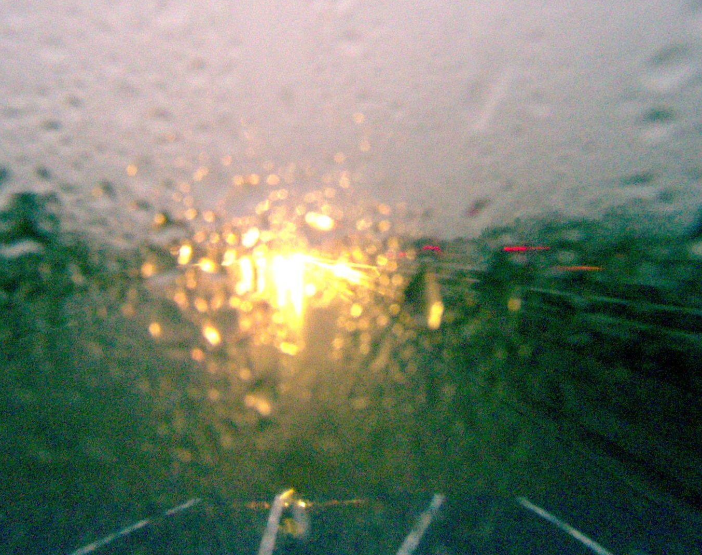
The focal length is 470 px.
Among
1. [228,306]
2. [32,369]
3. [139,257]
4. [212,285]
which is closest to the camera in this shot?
[32,369]

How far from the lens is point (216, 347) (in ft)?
26.8

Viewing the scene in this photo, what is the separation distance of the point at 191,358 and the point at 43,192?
17.0 metres

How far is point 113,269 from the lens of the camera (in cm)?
3029

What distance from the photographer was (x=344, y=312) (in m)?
13.0

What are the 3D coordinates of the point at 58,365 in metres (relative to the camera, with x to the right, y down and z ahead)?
(-4.63, 1.39, 6.87)

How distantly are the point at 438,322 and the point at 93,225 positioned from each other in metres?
27.2

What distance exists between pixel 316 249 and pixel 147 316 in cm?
4430

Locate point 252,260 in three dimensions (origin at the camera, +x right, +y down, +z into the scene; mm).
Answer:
(-11726, -1899, 52898)

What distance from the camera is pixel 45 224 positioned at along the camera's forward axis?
19299mm

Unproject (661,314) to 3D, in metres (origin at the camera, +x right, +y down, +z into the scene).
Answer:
(3.97, 0.47, 6.93)

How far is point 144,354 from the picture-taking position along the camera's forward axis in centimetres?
767

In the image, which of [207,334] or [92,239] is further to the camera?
[92,239]

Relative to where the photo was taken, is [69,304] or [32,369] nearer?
[32,369]

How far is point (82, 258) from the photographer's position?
2794 centimetres

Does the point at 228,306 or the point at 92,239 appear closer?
the point at 228,306

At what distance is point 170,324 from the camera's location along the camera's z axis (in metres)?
11.0

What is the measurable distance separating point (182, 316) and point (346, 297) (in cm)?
628

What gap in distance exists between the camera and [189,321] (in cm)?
1120

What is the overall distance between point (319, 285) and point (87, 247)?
31652 millimetres

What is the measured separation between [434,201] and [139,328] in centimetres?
5127

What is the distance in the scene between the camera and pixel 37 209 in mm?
19231

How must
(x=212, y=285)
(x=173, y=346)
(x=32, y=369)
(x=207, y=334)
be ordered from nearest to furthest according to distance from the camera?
(x=32, y=369) < (x=173, y=346) < (x=207, y=334) < (x=212, y=285)
